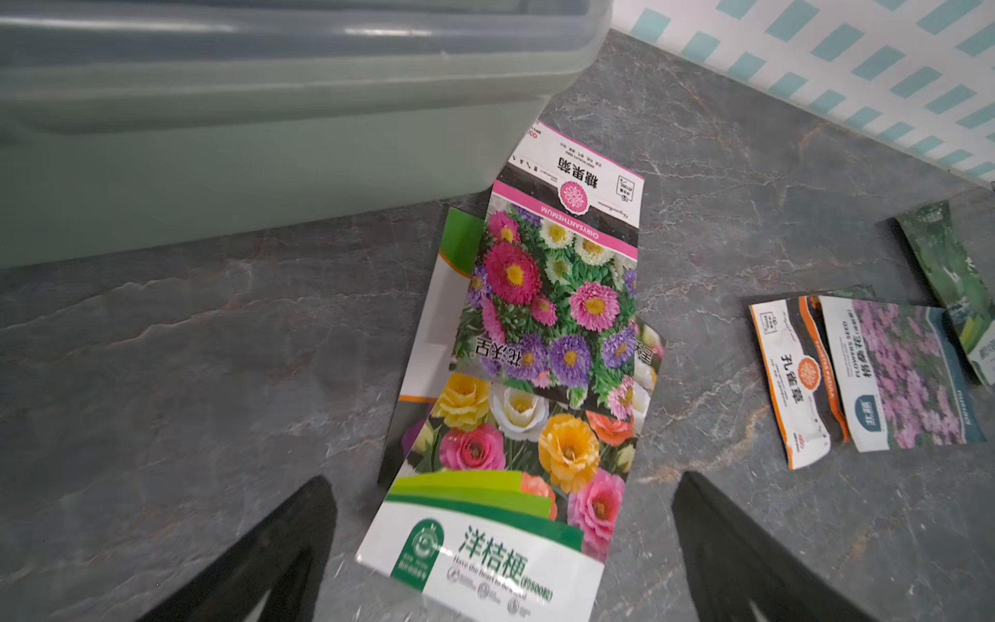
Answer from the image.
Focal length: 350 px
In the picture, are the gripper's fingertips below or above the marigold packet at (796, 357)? below
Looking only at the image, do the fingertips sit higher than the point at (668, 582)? yes
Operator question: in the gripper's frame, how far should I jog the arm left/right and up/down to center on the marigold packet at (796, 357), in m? 0.224 metres right and 0.067 metres down
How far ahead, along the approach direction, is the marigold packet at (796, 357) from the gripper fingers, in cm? about 15.6 centimetres
